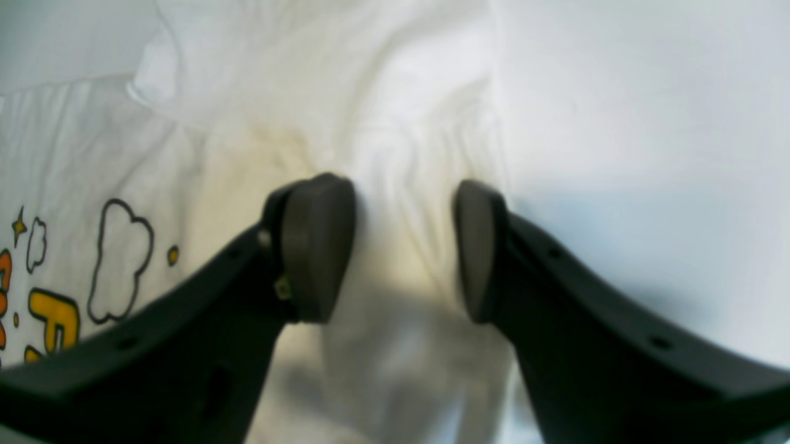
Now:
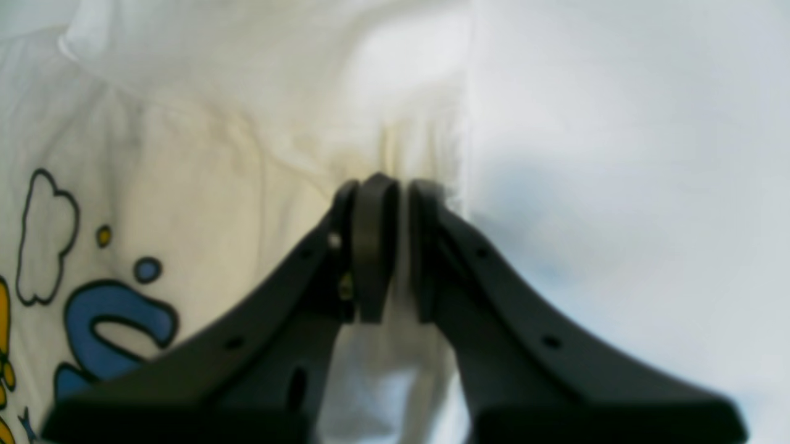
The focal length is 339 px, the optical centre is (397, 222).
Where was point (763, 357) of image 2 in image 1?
out of view
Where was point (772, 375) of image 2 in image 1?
out of view
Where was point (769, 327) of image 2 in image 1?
out of view
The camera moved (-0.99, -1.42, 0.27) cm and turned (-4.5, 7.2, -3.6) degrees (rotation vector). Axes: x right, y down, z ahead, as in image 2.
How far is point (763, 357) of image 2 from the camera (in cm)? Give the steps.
In image 1: out of view, so can't triangulate
Estimated depth ≈ 9.1 cm
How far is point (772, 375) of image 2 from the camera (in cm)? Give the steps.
In image 1: out of view, so can't triangulate
Estimated depth ≈ 9.0 cm
